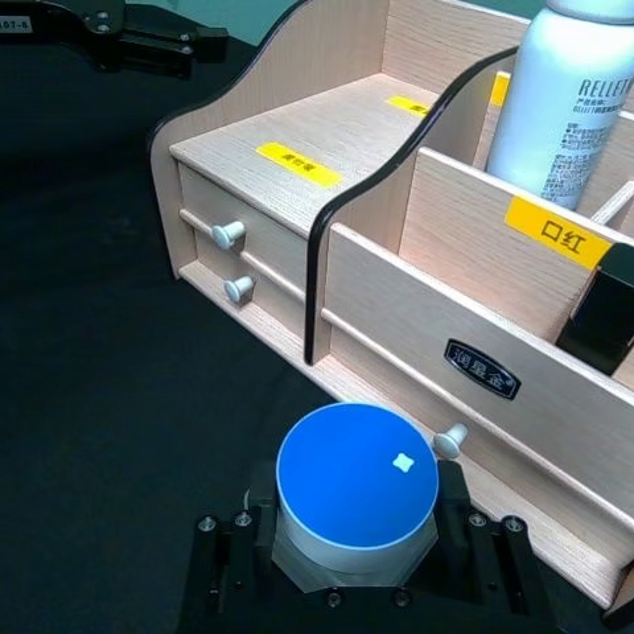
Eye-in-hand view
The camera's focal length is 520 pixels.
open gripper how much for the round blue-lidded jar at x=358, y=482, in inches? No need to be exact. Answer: 2
